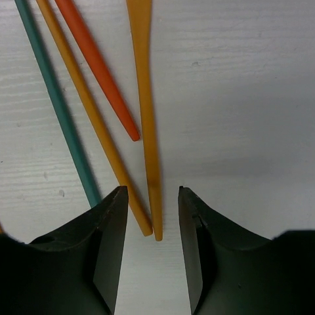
- Given 300 mm, is the orange utensil located at <145, 98> nearer the camera than that?
- Yes
- The red stick located at <98, 72> from the orange utensil located at <145, 98>, distance (mm)?
- 29 mm
- The red stick located at <98, 72> is how far from the camera (mm)?
- 138 mm
- I'd like the distance from the camera to the teal stick located at <56, 105>. [mm]
- 145 mm
- distance from camera to the orange stick located at <85, 98> (mm)?
- 143 mm
- The spot at <30, 188> is how far from the camera (mm)?
- 165 mm
